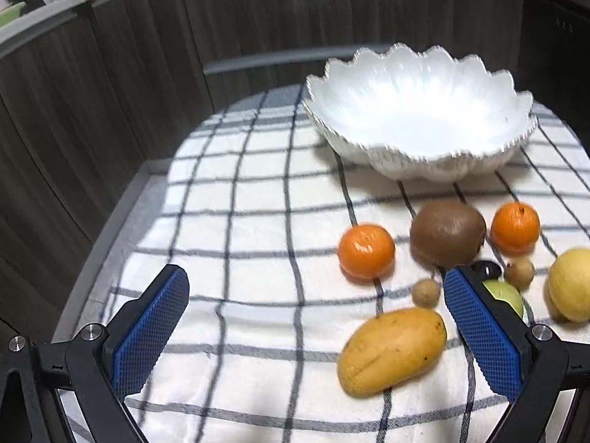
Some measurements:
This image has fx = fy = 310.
For the tangerine seen at 366,251, the width is 45 millimetres.
Taking depth into account, the kiwi seen at 447,233 and the scalloped white bowl seen at 408,114 are 243 millimetres apart.
The kiwi seen at 447,233 is at a depth of 216 millimetres.
